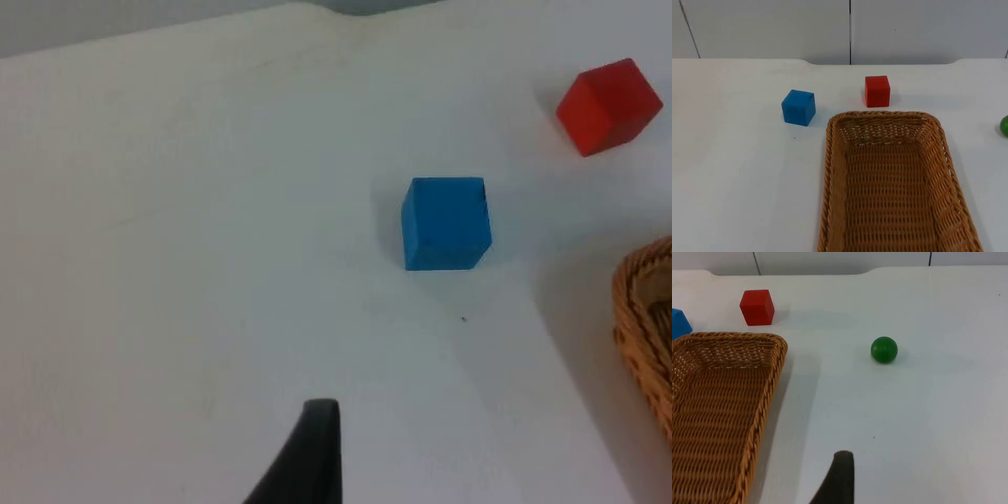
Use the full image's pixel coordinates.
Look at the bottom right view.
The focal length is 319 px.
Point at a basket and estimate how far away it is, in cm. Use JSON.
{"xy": [772, 373], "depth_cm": 45.9}
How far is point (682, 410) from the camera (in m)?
0.49
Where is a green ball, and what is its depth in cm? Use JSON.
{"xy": [884, 349], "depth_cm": 51.5}
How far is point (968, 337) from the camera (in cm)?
56.1
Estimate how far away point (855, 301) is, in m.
0.66
